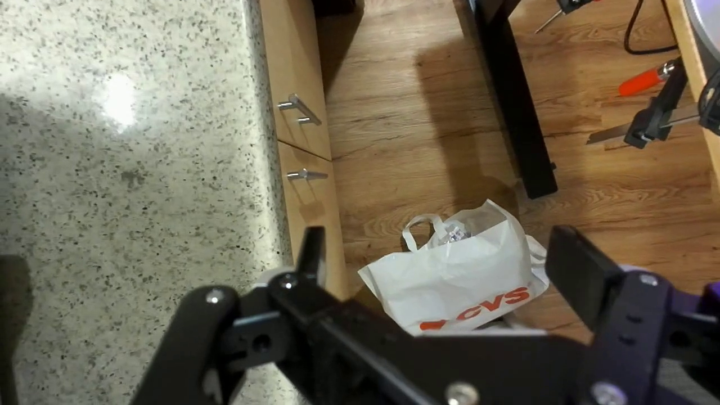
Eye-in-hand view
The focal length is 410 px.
Prompt: How far is the white bag seen at (455, 276) from where the picture was taken?
Options: 167.4cm | 88.4cm | 317.1cm
Response: 88.4cm

Prompt: Please report the distance between the lens and the surface at (423, 340).
Options: 5.2cm | 8.5cm
Response: 8.5cm

Prompt: What's the depth of the surface at (380, 281) in this frame?
Options: 93.8cm | 203.2cm
Response: 93.8cm

Prompt: Estimate the real-world distance between the surface at (516, 322) and the white bag seen at (455, 276).
Options: 46.1cm | 31.1cm
Response: 31.1cm

Prompt: The surface at (48, 243) is how far from the camera?
Options: 34.7cm | 22.4cm
Response: 34.7cm

